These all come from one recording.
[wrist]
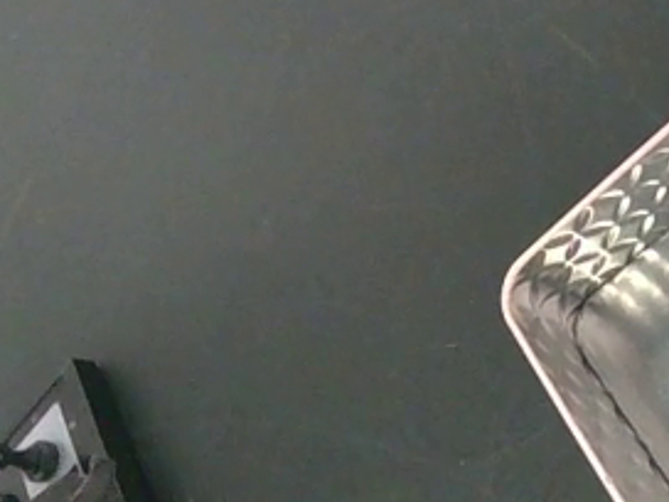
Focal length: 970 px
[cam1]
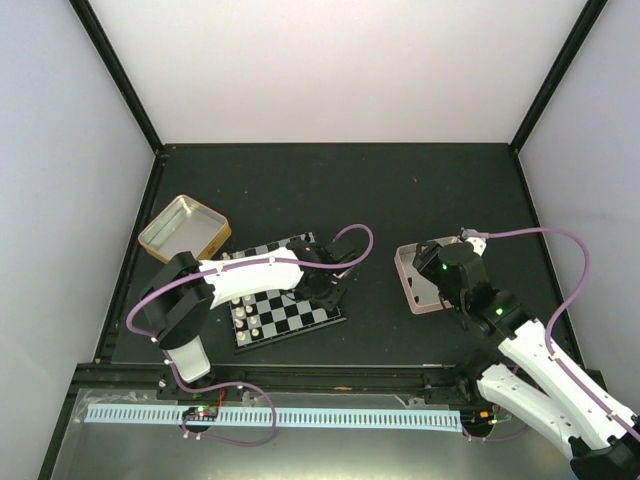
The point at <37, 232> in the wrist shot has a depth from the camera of 0.503 m.
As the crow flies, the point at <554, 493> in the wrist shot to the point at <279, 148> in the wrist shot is 0.186 m.
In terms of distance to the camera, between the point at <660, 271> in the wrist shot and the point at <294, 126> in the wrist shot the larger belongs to the point at <294, 126> in the wrist shot.
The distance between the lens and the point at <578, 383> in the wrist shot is 0.263 m.
